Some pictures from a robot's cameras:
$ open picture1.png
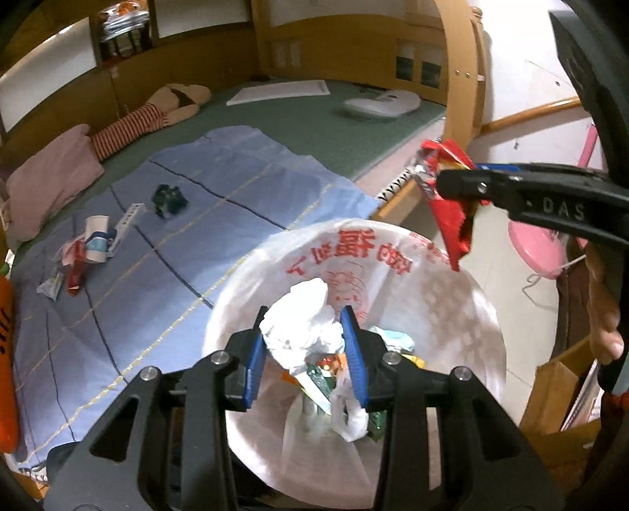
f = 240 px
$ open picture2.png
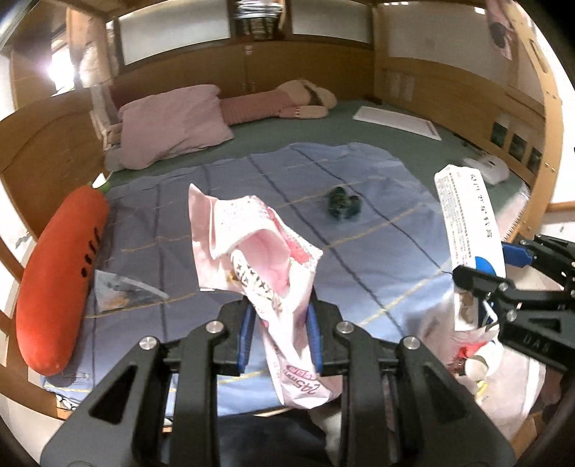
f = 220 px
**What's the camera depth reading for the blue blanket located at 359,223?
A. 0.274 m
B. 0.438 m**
B. 0.438 m

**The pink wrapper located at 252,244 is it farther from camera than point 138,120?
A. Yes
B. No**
B. No

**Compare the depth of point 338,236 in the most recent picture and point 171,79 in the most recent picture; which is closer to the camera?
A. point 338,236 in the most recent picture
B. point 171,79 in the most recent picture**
A. point 338,236 in the most recent picture

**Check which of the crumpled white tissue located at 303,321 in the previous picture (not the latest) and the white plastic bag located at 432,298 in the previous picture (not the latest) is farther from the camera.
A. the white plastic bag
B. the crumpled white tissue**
A. the white plastic bag

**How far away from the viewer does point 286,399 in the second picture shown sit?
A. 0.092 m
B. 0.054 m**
A. 0.092 m

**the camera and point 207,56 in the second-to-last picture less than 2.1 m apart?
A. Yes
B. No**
A. Yes

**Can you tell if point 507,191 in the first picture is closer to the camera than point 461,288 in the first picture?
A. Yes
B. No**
A. Yes

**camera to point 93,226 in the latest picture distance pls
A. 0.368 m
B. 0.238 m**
A. 0.368 m

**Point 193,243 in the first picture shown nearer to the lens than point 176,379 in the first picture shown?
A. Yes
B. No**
B. No

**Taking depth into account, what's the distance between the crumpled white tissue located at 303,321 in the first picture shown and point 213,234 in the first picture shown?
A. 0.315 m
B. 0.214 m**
A. 0.315 m

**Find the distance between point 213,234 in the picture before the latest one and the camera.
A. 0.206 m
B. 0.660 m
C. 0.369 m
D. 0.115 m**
C. 0.369 m

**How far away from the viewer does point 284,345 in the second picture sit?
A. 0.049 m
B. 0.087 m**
B. 0.087 m

